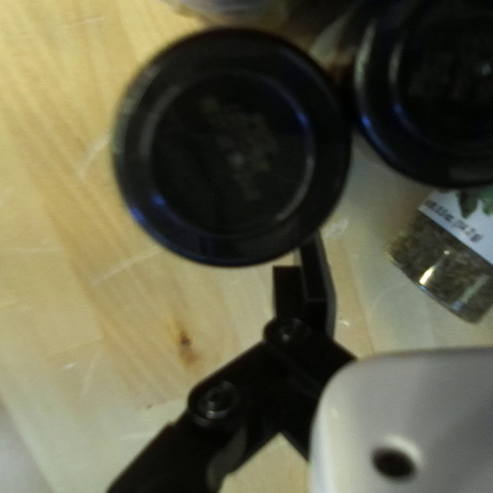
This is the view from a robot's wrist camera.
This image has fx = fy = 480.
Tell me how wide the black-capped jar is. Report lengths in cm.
4.3cm
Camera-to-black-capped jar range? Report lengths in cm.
Maybe 8.7cm.
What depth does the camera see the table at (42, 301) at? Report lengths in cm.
21.2cm or so.
